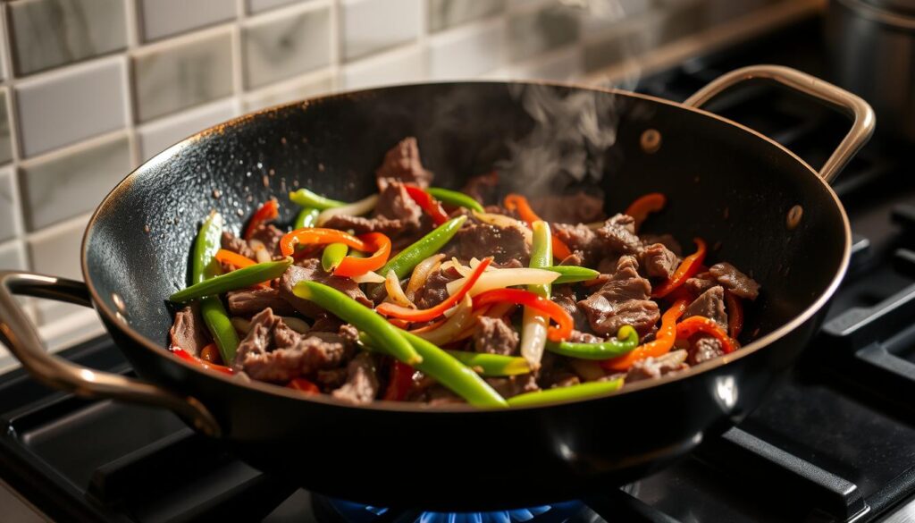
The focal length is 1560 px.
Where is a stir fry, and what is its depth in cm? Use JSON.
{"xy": [453, 293], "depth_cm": 64.5}
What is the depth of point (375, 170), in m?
0.776
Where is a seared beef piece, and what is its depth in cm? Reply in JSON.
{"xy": [290, 356], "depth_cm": 60.4}
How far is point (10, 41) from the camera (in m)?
0.699
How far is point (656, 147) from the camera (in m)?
0.758
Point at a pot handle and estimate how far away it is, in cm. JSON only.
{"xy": [808, 88], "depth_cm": 70.1}
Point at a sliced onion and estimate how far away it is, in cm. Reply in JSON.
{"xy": [505, 279], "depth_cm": 64.6}
